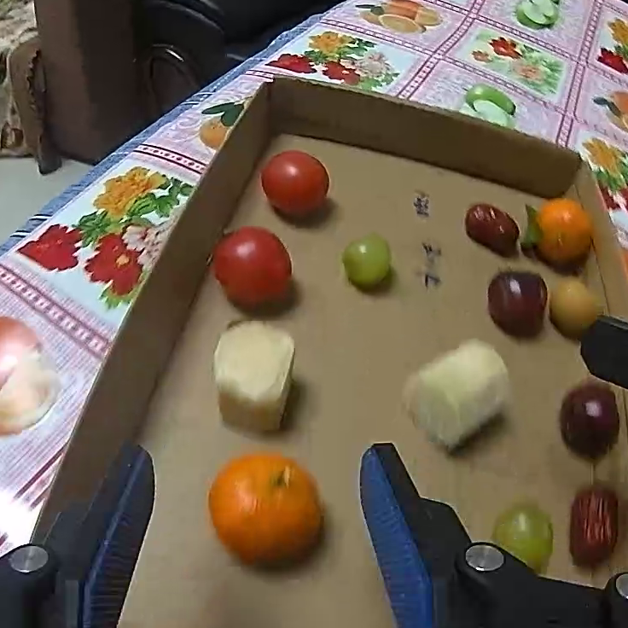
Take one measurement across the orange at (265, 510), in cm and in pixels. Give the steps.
Actual span ≈ 3.5 cm
Edge pixels: (211, 524), (320, 497)
Span in pixels = √((320 − 211)² + (524 − 497)²) = 112 px
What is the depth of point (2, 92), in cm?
140.2
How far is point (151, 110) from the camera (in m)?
1.481
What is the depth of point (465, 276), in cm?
24.6
